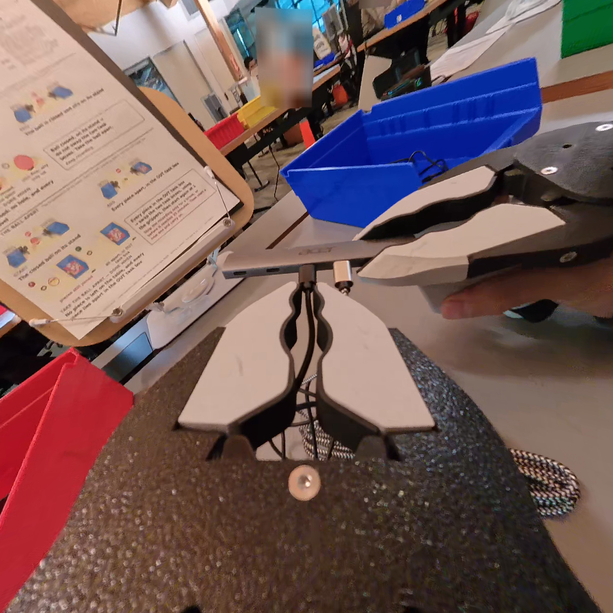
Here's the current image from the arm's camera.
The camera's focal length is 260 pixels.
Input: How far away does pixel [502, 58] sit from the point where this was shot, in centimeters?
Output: about 59.0cm
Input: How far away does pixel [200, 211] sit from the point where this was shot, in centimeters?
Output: about 38.3cm
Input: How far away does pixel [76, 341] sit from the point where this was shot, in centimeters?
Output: about 32.6cm
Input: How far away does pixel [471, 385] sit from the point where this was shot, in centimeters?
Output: about 19.2cm
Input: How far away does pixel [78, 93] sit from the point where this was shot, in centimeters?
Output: about 34.4cm
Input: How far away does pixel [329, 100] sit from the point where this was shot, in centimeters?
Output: about 487.6cm
